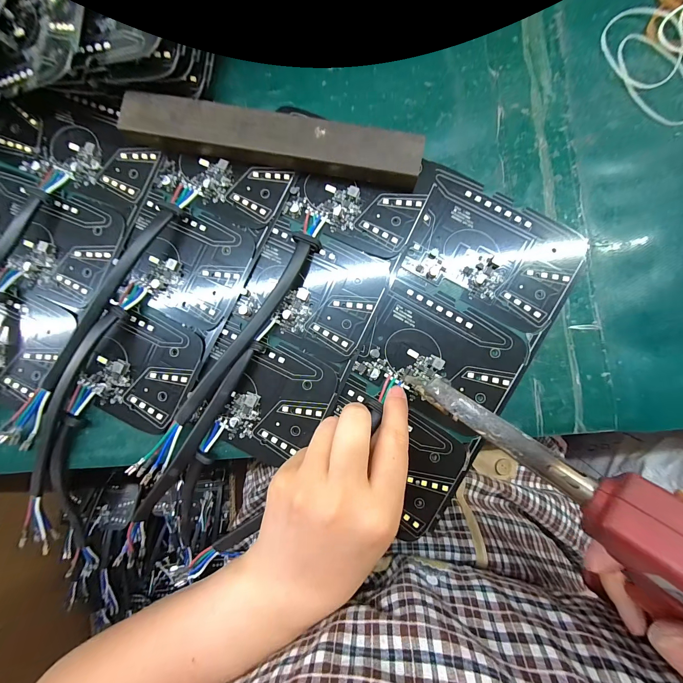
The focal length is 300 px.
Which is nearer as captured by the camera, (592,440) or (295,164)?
(295,164)

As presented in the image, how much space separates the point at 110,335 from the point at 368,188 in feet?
0.711

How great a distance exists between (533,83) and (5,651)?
909 millimetres

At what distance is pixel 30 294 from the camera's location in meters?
0.220

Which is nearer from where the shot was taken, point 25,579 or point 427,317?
point 427,317

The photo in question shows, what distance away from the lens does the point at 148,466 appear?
202 millimetres

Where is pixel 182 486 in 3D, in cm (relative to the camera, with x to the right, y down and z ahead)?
(-27.6, 25.1, 51.3)

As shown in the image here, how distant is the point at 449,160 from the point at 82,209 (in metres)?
0.272

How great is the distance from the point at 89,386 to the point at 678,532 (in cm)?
31.6

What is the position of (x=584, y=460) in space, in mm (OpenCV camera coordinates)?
(511, 250, 622)

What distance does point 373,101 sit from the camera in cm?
21.6

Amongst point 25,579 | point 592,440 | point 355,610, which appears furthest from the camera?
point 592,440

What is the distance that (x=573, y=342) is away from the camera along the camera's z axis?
19.7 centimetres

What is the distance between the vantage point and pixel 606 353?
19.4 cm

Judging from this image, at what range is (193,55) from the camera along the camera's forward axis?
0.661 ft

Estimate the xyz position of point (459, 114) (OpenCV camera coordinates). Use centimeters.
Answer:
(8.3, -16.0, 20.9)

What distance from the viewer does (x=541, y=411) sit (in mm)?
193

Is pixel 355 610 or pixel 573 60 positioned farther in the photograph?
pixel 573 60

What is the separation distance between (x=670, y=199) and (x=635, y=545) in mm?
225

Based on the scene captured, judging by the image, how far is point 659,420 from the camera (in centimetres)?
19.0

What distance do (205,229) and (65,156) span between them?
0.419ft

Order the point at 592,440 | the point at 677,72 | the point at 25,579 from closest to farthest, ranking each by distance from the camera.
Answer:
1. the point at 677,72
2. the point at 25,579
3. the point at 592,440

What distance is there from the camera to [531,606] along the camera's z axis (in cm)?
15.9
